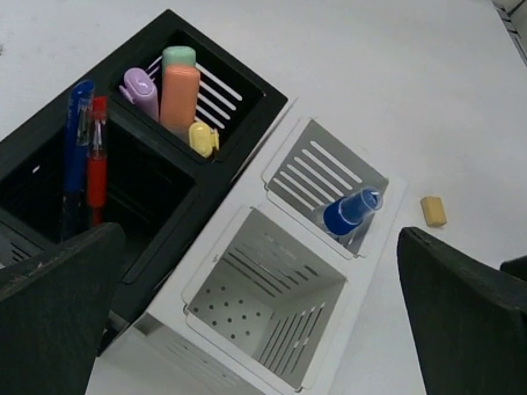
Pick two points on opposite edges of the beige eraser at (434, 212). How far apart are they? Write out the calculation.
Physical span ≈ 3.7 cm
Opposite edges: (430, 196), (438, 228)
Span in the image = sqrt((438 - 430)^2 + (228 - 196)^2) = 33 px
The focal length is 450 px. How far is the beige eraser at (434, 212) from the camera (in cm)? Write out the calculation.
Distance from the camera = focal length * physical span / span in the image = 450 * 3.7 / 33 = 50.5 cm
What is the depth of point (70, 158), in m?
0.247
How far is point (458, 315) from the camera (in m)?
0.100
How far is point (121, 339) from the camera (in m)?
0.323
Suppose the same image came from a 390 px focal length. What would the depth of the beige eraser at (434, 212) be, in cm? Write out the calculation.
Distance from the camera = focal length * physical span / span in the image = 390 * 3.7 / 33 = 43.7 cm
